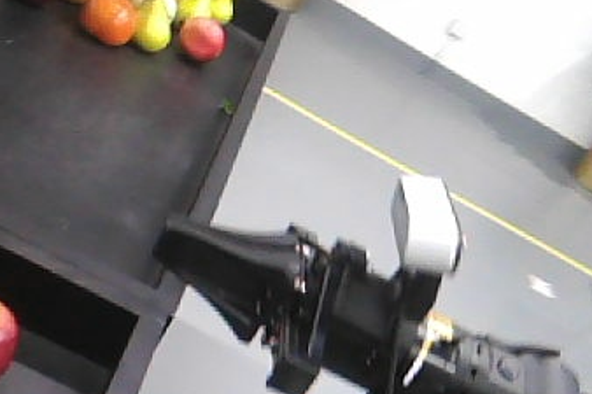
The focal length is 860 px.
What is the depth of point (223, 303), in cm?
46.5
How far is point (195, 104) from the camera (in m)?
1.401
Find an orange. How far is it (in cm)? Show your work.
Position in the image: (107, 14)
Endpoints: (87, 2), (133, 32)
Size in the image = √((133 - 87)² + (32 - 2)²) = 55 px
Physical size ≈ 8.7 cm
Depth = focal length · physical size / size in the image = 860 · 8.7 / 55 = 136.0 cm
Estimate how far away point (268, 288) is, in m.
0.454
